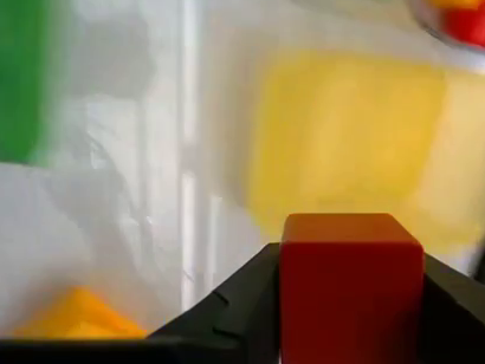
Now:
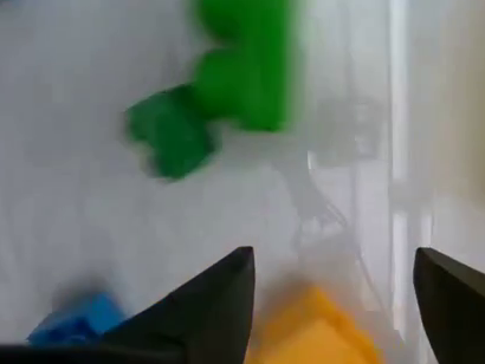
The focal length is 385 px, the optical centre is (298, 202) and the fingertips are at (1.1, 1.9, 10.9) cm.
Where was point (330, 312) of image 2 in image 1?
[97, 314]
